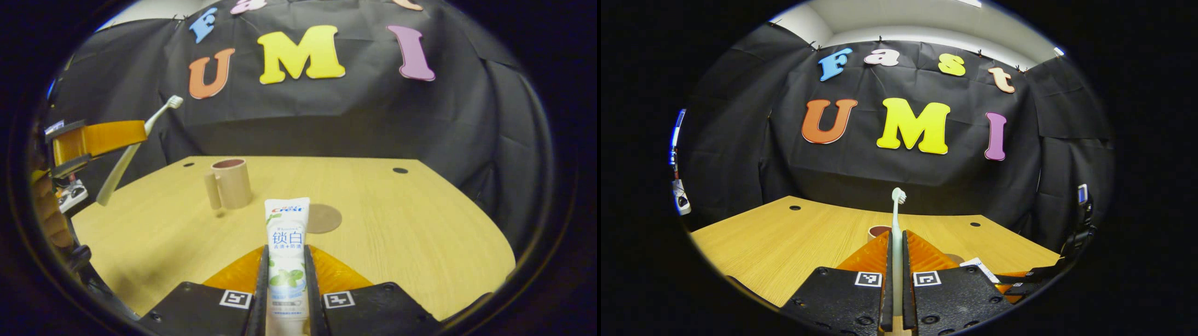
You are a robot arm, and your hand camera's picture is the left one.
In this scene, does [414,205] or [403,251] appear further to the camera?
[414,205]

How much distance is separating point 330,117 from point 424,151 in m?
0.402

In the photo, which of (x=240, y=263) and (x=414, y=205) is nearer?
(x=240, y=263)

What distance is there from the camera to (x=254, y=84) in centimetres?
66.1

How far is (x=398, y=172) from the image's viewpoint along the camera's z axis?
0.496 metres

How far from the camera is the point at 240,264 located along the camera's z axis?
0.327ft

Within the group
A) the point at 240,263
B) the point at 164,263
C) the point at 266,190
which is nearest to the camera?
the point at 240,263

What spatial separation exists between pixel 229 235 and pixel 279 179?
0.268 m

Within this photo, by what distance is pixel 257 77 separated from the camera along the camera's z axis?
0.650 metres

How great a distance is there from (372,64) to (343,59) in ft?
0.376

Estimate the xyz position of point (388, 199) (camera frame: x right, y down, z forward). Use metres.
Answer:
(0.205, 0.079, 0.352)

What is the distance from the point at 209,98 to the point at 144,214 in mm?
681

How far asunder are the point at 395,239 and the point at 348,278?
0.203m

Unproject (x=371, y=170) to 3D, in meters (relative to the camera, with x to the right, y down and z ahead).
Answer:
(0.235, 0.010, 0.525)

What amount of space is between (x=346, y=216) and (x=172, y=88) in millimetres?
1175

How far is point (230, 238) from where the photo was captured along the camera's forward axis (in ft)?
0.841

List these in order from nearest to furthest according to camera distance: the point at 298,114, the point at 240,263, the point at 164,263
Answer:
the point at 240,263
the point at 164,263
the point at 298,114

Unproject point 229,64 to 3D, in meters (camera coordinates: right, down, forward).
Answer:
(-0.330, -0.575, 0.663)

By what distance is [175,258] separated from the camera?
0.191m

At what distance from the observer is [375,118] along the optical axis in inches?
22.41

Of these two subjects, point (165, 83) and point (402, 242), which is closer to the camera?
point (402, 242)

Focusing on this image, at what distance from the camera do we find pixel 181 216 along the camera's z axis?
308 mm

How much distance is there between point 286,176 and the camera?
1.718 ft
